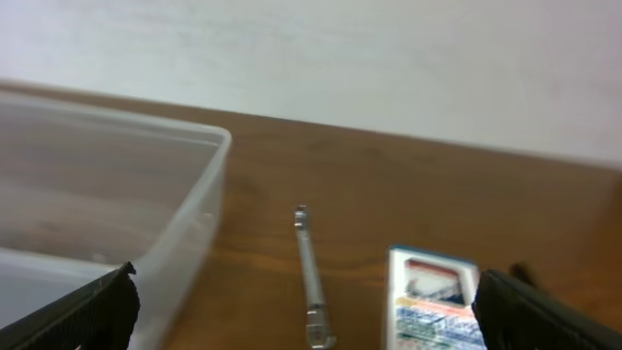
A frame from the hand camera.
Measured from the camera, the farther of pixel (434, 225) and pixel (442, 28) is pixel (442, 28).
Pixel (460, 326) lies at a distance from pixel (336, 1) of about 42 cm.
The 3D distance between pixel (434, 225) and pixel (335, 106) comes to 25 cm.
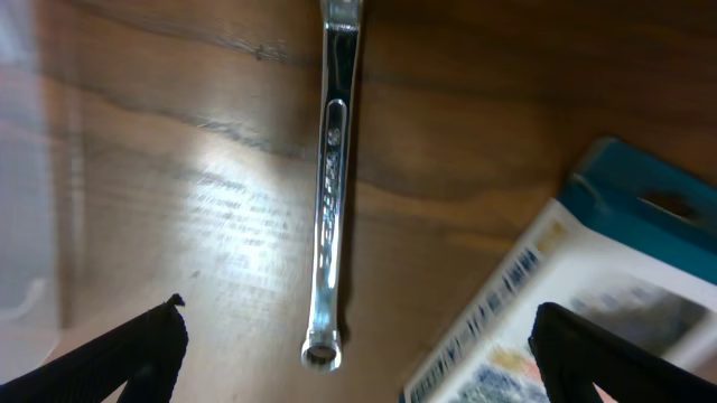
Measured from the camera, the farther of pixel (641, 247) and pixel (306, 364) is pixel (306, 364).
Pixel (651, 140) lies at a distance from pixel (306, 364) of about 17 cm.
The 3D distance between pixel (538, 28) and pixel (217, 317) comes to 17 cm.
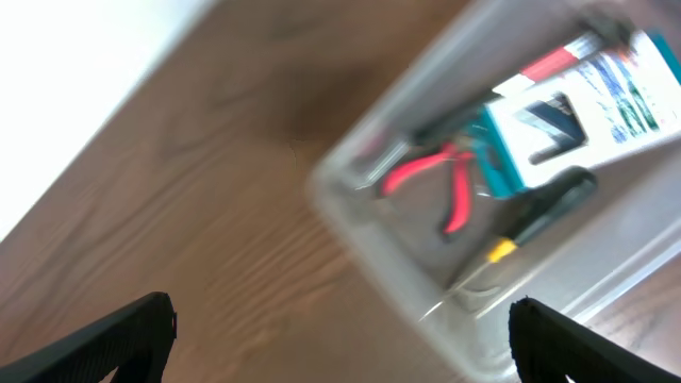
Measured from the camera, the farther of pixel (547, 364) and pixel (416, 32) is pixel (416, 32).
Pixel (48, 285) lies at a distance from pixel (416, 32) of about 58 cm.
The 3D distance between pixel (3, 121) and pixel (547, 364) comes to 51 cm.
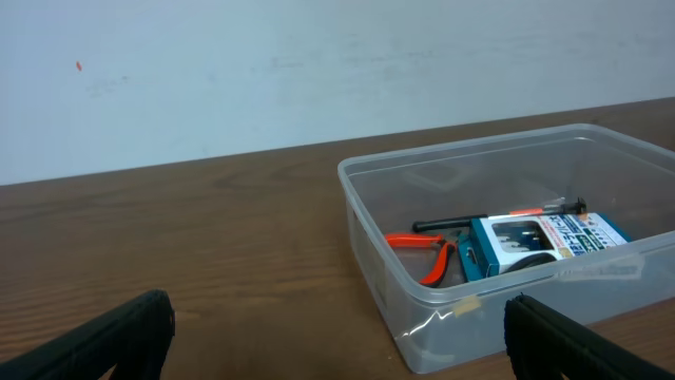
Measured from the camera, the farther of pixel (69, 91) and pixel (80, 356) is pixel (69, 91).
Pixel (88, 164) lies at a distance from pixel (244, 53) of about 31 cm.
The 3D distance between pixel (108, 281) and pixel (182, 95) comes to 29 cm.
